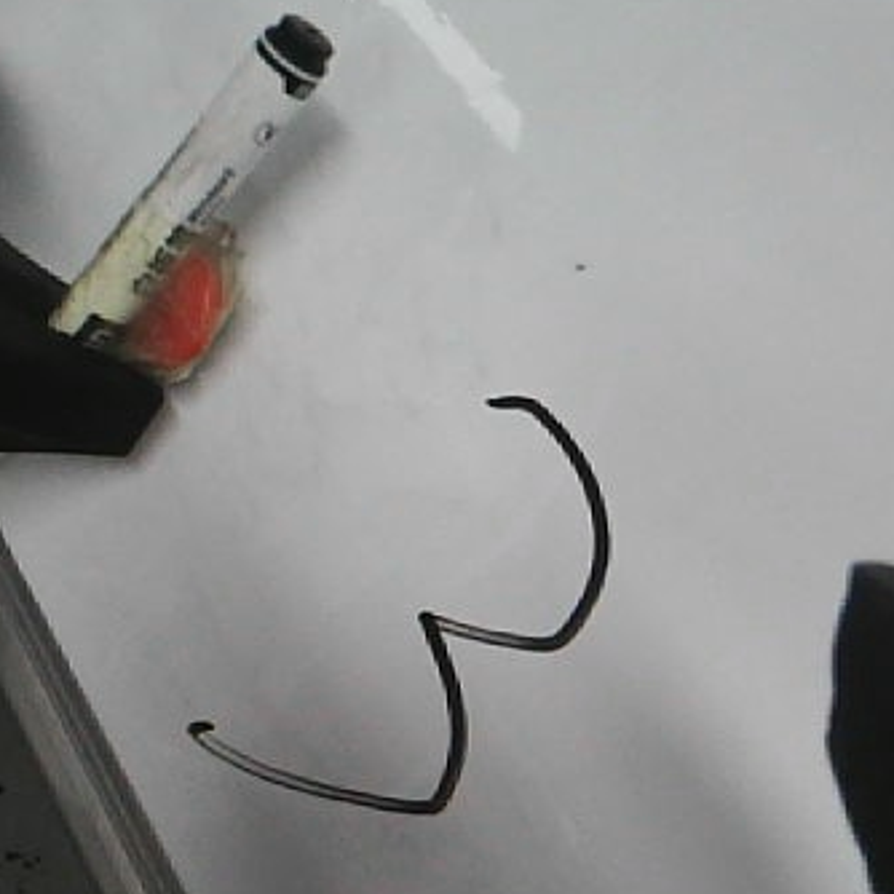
**Question:** In a horizontally flipped print of this photo, which half, right or left, should you tell a friend to check for the part of the whiteboard at (788, 111)?
**Answer:** left

**Question:** If you stood in front of the camera looking at it, would the whiteboard at (788, 111) be on your right?
**Answer:** no

